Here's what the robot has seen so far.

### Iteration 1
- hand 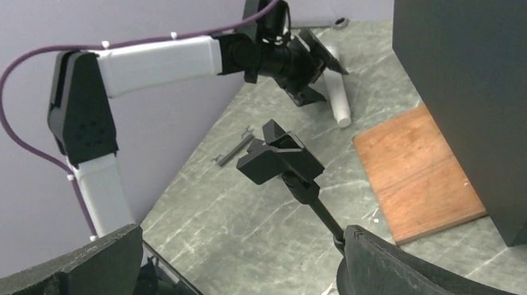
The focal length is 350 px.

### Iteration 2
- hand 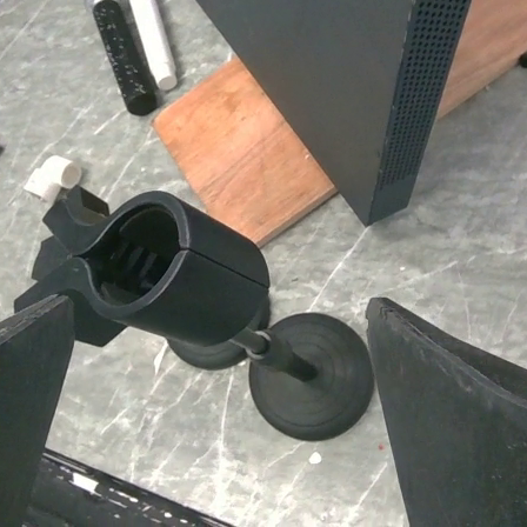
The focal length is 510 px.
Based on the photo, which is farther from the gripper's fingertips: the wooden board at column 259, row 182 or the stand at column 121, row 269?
The wooden board
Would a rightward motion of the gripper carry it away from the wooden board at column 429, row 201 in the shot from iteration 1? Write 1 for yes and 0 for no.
0
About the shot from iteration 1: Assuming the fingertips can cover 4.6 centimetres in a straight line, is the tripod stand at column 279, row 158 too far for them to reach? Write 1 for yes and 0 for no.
1
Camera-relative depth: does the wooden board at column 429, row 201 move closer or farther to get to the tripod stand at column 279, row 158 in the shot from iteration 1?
Closer
